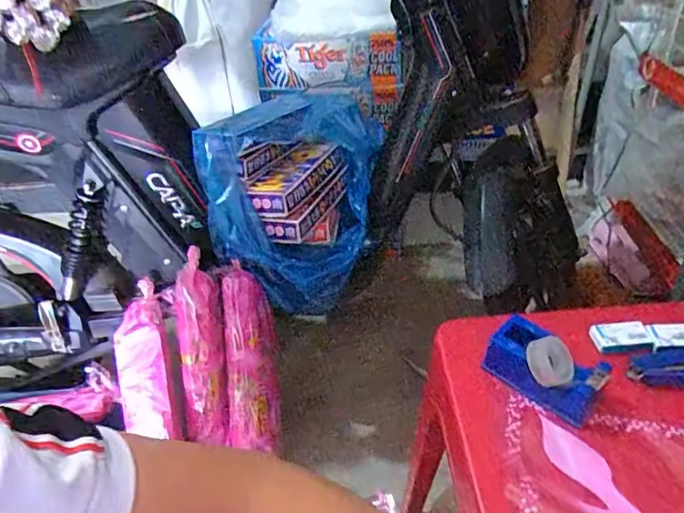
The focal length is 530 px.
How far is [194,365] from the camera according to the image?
0.944m

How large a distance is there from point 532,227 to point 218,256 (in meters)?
0.597

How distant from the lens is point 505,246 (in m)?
1.065

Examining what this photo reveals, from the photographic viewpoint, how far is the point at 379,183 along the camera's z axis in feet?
3.376

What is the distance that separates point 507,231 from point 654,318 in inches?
18.39

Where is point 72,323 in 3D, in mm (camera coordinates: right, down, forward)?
(-505, 126, 975)

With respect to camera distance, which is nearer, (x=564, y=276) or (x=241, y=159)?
(x=241, y=159)

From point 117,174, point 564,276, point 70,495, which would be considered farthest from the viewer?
point 564,276

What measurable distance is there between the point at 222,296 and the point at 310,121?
1.227 ft

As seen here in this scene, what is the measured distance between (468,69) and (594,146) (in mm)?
872

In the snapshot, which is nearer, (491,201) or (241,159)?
(241,159)

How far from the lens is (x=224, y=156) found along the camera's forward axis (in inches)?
33.90

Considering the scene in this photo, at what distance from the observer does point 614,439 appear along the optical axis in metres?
0.489

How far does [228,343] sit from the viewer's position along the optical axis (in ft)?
3.069

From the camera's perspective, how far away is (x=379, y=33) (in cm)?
123.0

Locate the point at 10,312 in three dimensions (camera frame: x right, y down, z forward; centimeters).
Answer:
(-65.2, 11.0, 101.6)

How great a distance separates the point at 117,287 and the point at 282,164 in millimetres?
389

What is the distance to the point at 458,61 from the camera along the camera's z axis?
36.02 inches

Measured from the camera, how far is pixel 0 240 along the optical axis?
0.962m

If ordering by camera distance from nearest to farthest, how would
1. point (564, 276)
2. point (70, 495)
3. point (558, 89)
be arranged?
point (70, 495) < point (564, 276) < point (558, 89)

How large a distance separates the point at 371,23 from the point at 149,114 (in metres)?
0.616

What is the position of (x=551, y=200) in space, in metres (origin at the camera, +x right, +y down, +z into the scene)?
(0.391, -0.105, 1.022)

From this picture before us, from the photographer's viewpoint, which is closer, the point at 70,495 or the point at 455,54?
the point at 70,495
